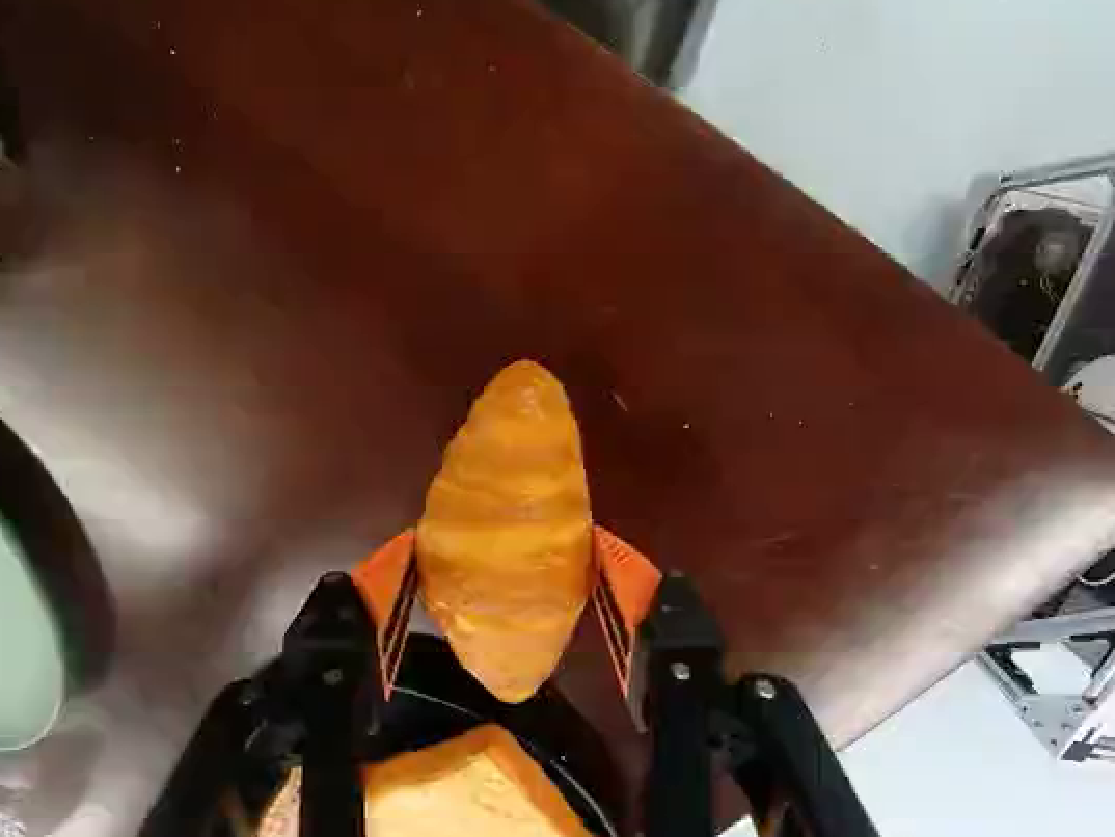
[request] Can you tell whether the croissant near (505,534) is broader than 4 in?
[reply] no
